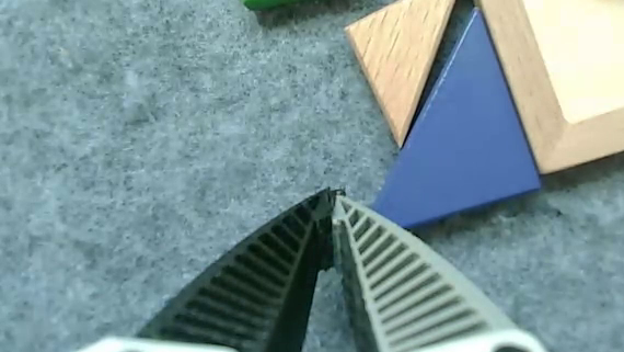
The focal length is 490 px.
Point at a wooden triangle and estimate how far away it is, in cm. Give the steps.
Position in the image: (395, 41)
Endpoints: (347, 27), (434, 58)
Apparent size = sqrt((434 - 347)^2 + (58 - 27)^2) = 92 px
Real size: about 2.3 cm
Distance = focal length * real size / apparent size = 490 * 2.3 / 92 = 12.2 cm
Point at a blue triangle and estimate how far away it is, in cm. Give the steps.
Position in the image: (465, 158)
Endpoints: (423, 109), (536, 167)
Apparent size = sqrt((536 - 423)^2 + (167 - 109)^2) = 127 px
Real size: about 3.0 cm
Distance = focal length * real size / apparent size = 490 * 3.0 / 127 = 11.6 cm
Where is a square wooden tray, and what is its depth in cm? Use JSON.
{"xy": [599, 52], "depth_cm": 12.3}
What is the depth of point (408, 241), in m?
0.102
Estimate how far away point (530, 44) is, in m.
0.121
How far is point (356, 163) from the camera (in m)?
0.133
